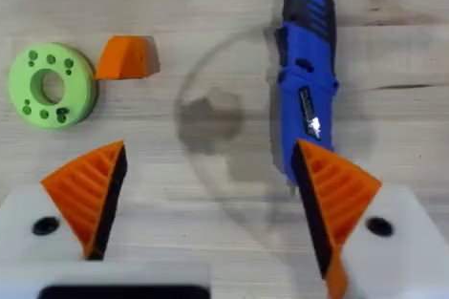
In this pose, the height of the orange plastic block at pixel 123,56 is 3 inches.
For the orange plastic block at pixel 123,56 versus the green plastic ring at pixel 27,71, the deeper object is the green plastic ring.
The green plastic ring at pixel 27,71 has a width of 4 inches.
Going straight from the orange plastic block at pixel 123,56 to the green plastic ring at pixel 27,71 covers 5 inches.
